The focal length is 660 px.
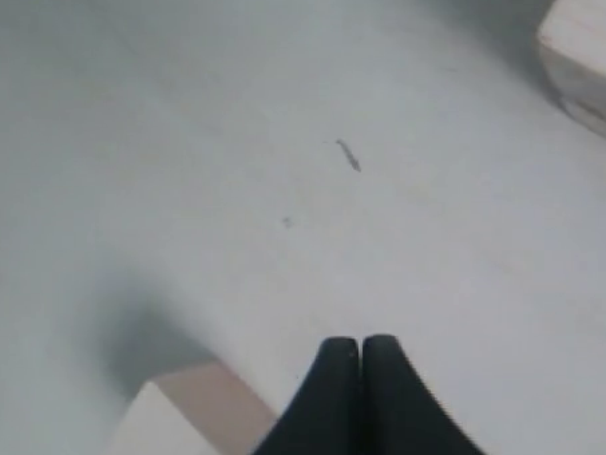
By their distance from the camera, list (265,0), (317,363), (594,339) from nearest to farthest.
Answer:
(317,363) → (594,339) → (265,0)

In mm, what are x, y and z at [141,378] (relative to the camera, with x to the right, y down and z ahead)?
(-62, 58, 264)

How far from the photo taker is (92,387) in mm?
275

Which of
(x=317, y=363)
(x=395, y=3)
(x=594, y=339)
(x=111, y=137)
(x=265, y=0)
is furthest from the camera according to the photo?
(x=111, y=137)

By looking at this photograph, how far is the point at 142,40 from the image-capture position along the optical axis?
0.277m

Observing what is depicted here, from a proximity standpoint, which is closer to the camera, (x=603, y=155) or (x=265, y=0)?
(x=603, y=155)

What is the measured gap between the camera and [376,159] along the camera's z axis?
223mm

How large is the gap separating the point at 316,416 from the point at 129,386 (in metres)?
0.193

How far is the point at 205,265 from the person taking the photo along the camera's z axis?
25.4 cm

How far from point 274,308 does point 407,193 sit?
0.064 metres

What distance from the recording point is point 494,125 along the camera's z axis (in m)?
0.205

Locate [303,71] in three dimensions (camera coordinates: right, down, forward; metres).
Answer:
(0.000, -0.057, 0.240)

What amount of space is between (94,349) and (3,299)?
0.057m

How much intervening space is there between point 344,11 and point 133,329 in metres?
0.147

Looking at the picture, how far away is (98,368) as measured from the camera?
10.80 inches

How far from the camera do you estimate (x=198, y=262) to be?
25.5cm

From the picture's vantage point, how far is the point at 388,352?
0.108m

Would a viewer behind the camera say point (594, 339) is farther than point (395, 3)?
No

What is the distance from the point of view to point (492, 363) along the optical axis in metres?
0.200

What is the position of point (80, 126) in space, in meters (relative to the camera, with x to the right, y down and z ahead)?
(-0.094, -0.043, 0.289)

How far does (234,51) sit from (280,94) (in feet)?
0.092

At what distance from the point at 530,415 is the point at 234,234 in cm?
12.0

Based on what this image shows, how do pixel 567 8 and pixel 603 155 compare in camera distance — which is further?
pixel 603 155
